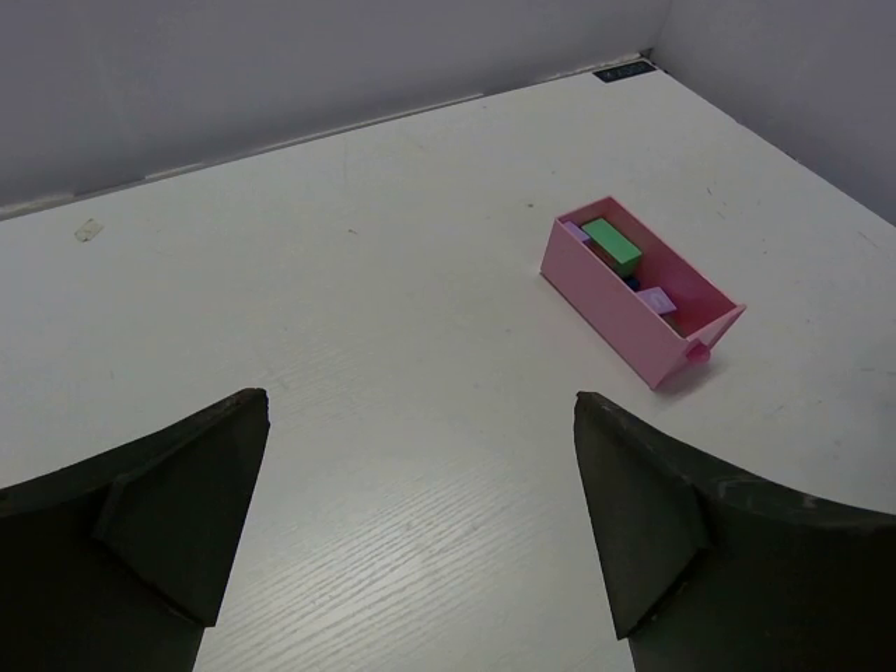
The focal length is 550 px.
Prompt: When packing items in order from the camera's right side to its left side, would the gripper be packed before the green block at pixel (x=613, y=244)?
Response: no

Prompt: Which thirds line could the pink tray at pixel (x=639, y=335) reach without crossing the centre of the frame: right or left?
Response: right

